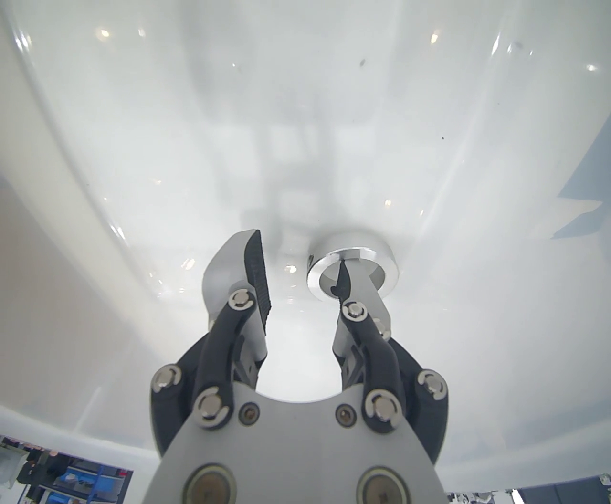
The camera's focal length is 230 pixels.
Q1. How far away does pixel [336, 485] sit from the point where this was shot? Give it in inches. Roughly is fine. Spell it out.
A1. two inches

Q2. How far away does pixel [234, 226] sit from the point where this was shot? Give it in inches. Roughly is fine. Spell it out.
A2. five inches

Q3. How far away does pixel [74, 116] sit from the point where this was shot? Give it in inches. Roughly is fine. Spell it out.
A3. three inches

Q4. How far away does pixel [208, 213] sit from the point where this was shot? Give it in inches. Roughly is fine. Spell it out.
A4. five inches

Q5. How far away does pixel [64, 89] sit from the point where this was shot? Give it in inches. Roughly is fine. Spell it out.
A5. three inches

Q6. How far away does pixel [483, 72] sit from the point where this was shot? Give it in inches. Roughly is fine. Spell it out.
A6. three inches

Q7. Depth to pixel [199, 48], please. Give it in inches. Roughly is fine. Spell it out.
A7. three inches

